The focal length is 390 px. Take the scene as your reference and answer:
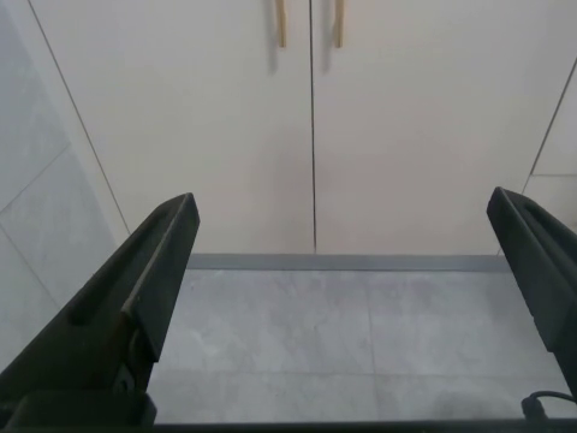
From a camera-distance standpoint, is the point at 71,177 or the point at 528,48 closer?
the point at 528,48

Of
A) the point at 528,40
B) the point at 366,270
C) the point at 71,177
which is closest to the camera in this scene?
the point at 528,40

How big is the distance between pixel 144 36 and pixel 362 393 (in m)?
0.728

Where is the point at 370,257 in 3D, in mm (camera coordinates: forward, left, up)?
(962, -205, -104)

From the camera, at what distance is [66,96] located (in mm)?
655

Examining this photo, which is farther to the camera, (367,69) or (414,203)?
(414,203)

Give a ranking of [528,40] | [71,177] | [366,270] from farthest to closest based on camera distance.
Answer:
[366,270] → [71,177] → [528,40]

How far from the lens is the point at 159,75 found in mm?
623

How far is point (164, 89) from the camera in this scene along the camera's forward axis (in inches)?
25.19

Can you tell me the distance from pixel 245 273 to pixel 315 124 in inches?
18.68

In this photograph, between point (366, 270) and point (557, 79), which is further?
point (366, 270)

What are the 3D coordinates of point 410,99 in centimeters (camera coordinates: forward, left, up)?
(62.4, -19.8, 19.1)

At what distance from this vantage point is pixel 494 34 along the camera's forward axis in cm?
54.7

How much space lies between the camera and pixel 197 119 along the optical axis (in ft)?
2.208

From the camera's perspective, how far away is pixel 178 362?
824mm

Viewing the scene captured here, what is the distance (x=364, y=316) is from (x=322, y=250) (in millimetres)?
182

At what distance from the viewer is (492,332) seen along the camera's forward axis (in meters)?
0.831

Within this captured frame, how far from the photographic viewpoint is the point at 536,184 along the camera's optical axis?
2.368 feet

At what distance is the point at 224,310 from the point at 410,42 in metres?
0.681

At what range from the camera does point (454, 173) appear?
716 millimetres

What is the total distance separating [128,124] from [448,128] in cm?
55.1

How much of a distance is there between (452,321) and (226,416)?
0.524m

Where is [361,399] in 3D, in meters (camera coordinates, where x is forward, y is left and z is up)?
(0.743, -0.141, -0.358)
